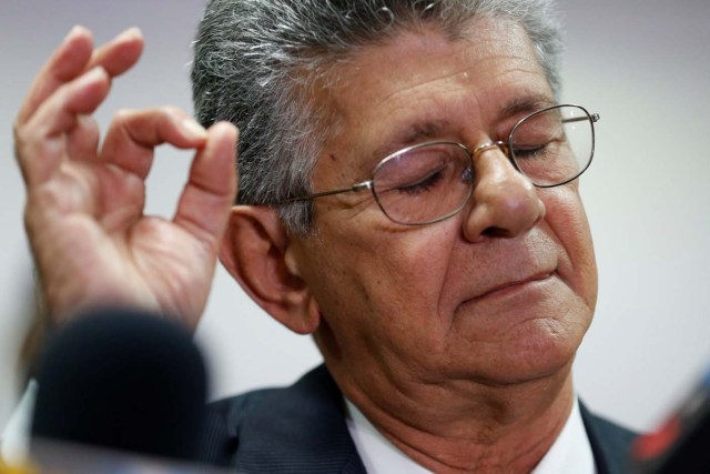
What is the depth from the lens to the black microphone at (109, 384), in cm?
165.8
